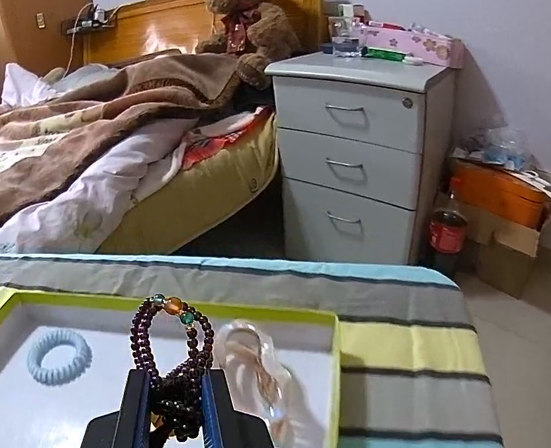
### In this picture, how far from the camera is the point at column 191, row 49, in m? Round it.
~1.59 m

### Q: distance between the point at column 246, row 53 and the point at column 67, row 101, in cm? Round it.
~65 cm

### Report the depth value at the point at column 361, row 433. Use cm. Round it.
~23 cm

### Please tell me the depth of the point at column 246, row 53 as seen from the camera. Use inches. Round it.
~44 in

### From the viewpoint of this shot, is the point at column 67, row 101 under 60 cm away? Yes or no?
no

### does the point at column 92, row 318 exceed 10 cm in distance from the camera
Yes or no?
yes

